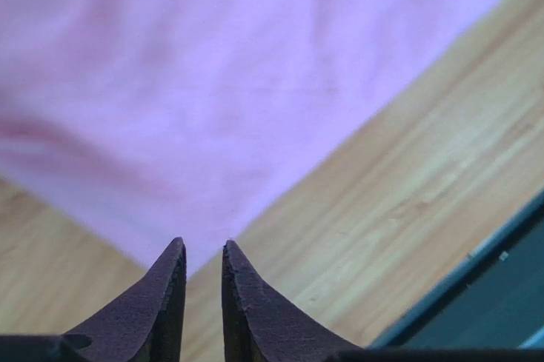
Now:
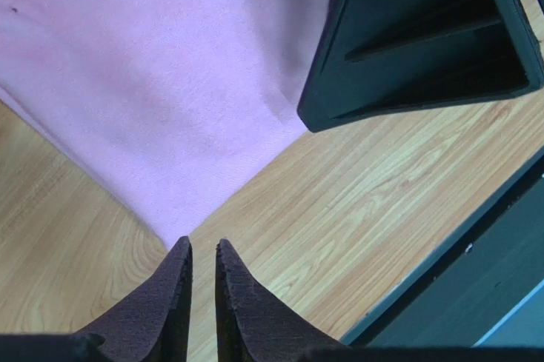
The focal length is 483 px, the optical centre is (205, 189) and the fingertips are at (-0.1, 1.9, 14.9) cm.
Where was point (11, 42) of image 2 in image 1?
[23, 154]
